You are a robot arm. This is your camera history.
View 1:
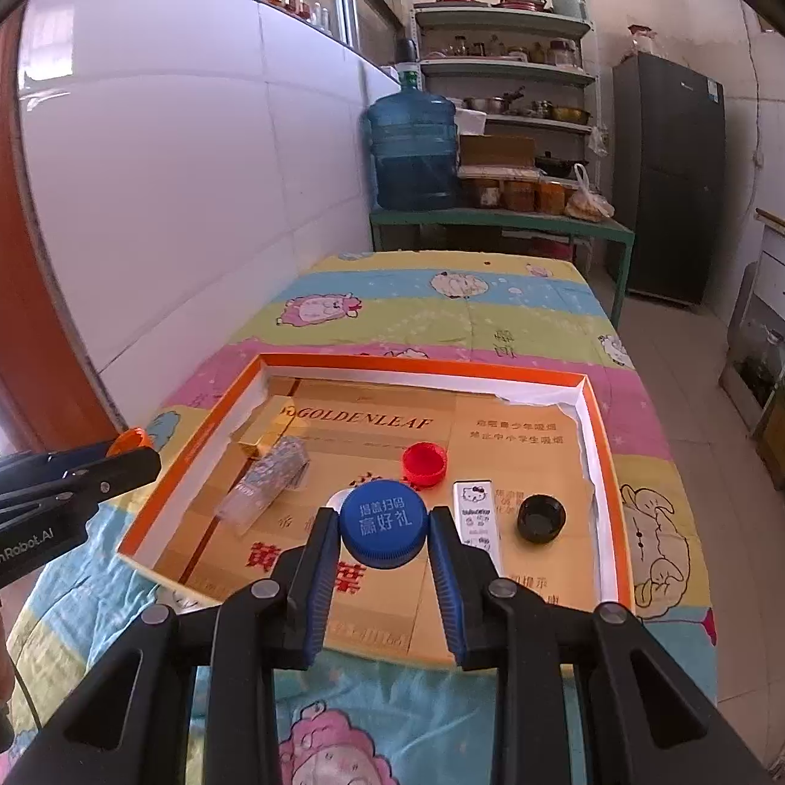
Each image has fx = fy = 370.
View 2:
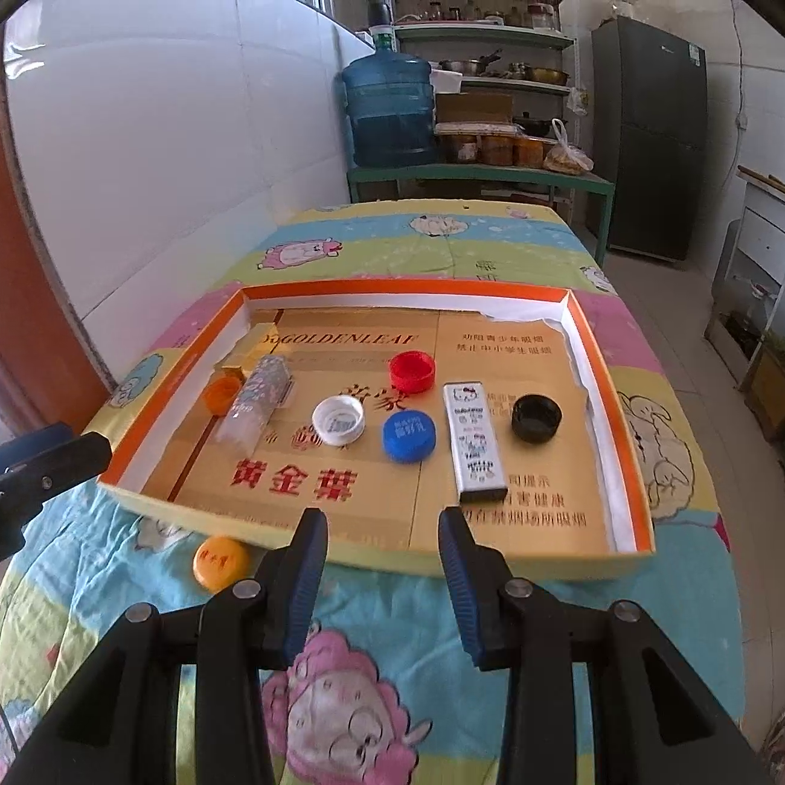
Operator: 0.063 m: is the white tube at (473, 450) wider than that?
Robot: No
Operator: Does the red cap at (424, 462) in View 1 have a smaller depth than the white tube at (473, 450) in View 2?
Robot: No
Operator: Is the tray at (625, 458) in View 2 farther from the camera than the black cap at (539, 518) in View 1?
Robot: No
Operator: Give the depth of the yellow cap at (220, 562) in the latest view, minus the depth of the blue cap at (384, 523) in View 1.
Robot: 0.05 m
